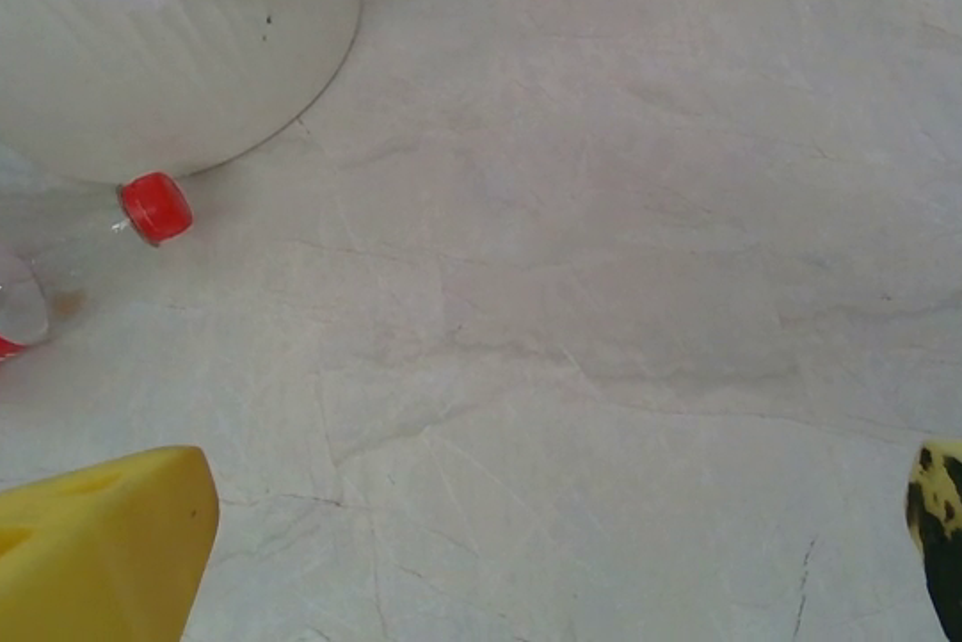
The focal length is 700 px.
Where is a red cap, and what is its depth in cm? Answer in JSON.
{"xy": [155, 205], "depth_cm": 30.8}
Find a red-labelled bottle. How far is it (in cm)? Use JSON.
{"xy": [56, 246], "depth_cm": 35.0}
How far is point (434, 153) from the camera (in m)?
0.363
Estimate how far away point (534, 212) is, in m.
0.344
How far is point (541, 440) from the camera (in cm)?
29.4
